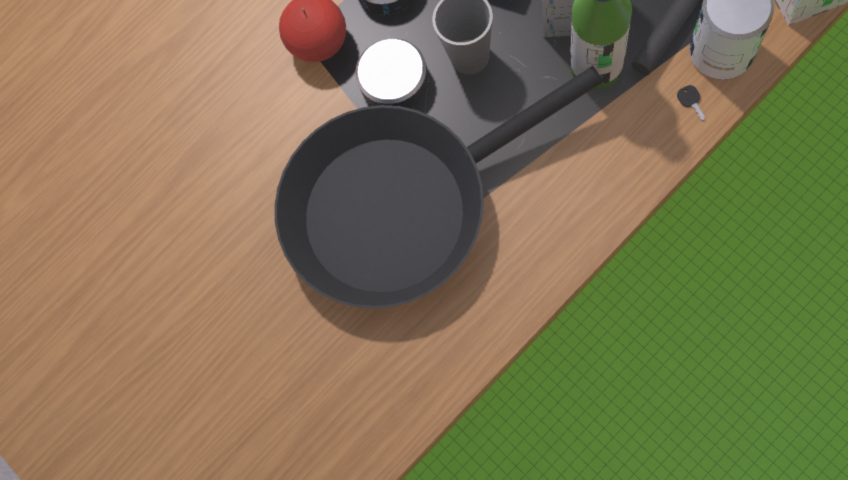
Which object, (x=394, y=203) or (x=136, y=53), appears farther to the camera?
(x=136, y=53)

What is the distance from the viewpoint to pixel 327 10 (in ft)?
3.730

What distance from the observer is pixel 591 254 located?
1.089 meters

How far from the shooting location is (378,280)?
1.109 metres

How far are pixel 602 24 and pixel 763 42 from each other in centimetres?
24.9

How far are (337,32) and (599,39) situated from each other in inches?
12.48

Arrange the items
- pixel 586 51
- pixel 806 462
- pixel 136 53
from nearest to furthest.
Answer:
pixel 586 51, pixel 136 53, pixel 806 462

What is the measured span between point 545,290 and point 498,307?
0.056 meters

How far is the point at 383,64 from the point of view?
1.145 meters

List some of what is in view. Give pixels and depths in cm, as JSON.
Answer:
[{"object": "key", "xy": [690, 99], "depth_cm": 111.8}, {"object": "pan", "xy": [391, 199], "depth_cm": 113.3}]

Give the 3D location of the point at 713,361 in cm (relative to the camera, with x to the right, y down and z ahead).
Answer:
(53.4, 22.4, 178.0)

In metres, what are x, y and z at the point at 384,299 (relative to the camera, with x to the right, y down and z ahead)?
(-0.044, 0.066, 1.078)

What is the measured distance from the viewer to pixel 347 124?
113.3 centimetres

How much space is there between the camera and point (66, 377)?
3.717ft

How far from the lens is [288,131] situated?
3.864ft

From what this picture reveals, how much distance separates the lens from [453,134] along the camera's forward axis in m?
1.100

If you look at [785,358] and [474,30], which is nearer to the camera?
[474,30]

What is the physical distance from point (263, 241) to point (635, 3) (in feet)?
1.736
